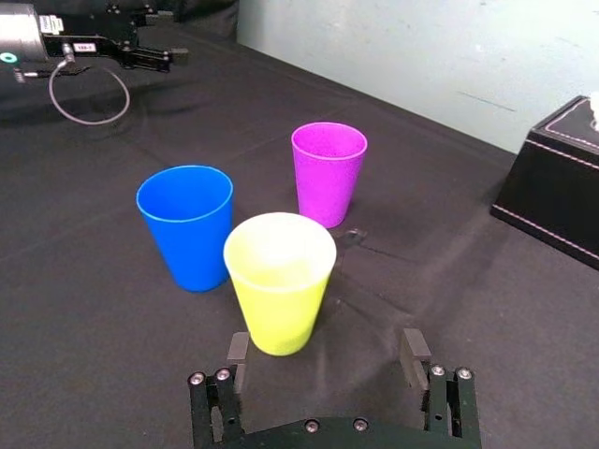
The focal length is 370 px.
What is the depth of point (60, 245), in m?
0.317
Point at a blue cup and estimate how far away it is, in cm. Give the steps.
Pixel: (185, 201)
Edges: (185, 166), (185, 289)
Span in pixels = 289 - 166 = 123 px
Physical span ~ 9.3 cm
Distance = focal length * physical span / span in pixels = 370 * 9.3 / 123 = 28.0 cm
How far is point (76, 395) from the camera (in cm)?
22.4
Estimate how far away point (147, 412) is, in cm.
21.9
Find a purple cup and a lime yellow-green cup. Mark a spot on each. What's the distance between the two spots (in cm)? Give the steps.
Purple cup: pixel (329, 150), depth ~ 35.1 cm
Lime yellow-green cup: pixel (279, 253), depth ~ 24.8 cm
Gap across the image ~ 10.1 cm
Depth gap = 35.1 - 24.8 = 10.3 cm
Distance = sqrt(gap across the image**2 + depth gap**2) = sqrt(10.1**2 + 10.3**2) = 14.4 cm
